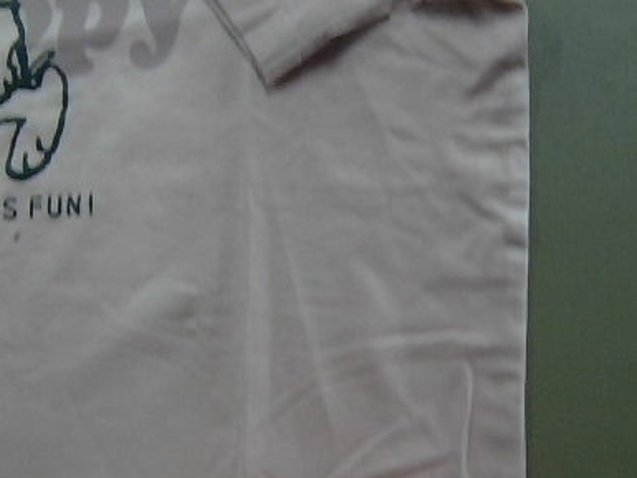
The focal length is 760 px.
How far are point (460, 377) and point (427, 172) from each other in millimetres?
84

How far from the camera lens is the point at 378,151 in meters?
0.323

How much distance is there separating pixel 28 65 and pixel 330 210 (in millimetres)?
170

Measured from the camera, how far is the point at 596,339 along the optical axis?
28.8cm

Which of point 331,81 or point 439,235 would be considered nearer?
point 439,235

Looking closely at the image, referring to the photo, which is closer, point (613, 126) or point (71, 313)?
point (613, 126)

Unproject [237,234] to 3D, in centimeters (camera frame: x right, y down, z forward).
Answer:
(-3.5, -0.2, 33.2)

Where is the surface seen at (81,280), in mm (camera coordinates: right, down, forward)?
(-107, 19, 350)

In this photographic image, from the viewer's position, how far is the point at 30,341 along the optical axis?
0.351 meters

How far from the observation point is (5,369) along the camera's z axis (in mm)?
352

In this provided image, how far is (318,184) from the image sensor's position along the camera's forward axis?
1.074 ft

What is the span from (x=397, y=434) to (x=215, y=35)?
0.638 feet

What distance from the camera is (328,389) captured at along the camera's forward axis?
0.312 m

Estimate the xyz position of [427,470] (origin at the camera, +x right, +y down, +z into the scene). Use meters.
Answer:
(0.043, 0.091, 0.295)

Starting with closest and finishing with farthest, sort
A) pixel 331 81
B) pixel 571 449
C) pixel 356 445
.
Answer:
pixel 571 449
pixel 356 445
pixel 331 81

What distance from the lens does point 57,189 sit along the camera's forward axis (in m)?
0.362

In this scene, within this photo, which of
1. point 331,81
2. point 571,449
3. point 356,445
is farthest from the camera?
point 331,81

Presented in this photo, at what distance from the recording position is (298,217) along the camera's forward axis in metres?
0.327

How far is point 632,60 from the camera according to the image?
301 mm

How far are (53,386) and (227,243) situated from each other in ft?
0.337

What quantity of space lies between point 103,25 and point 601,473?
0.967 ft

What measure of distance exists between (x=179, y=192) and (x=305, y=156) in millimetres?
60

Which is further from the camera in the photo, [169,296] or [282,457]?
[169,296]
